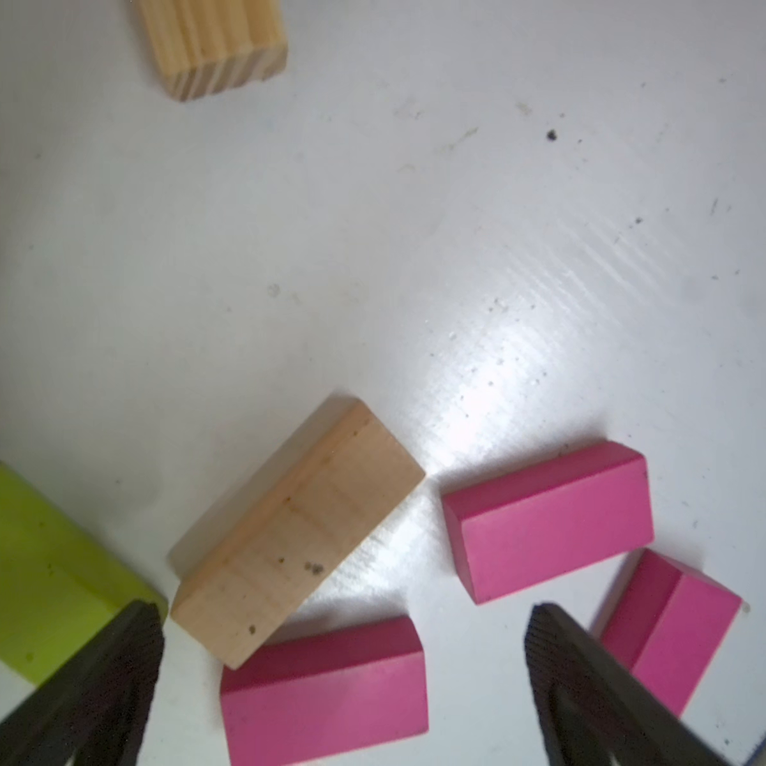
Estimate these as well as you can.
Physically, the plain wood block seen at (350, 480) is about 7 centimetres in length.
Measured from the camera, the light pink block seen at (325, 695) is 12 centimetres away.
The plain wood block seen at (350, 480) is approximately 3 centimetres in width.
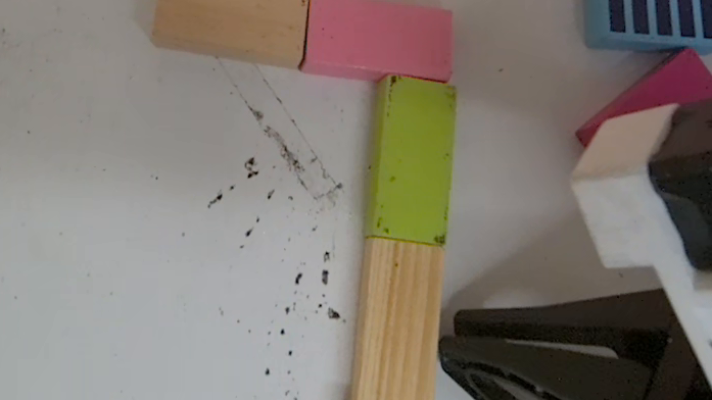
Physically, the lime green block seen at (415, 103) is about 6 centimetres in length.
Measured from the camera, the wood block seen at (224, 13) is 27 centimetres away.
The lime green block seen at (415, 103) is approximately 3 centimetres in width.
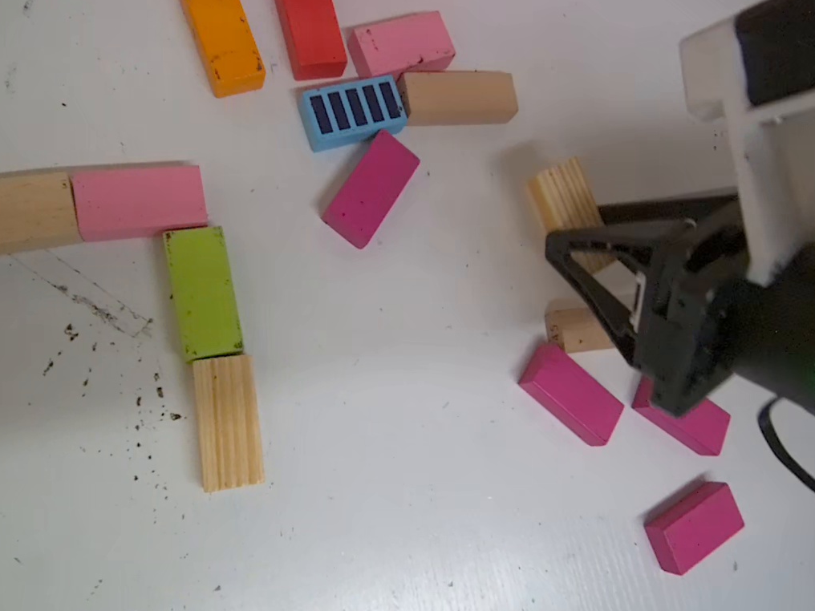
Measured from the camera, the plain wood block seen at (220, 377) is 26 centimetres away.
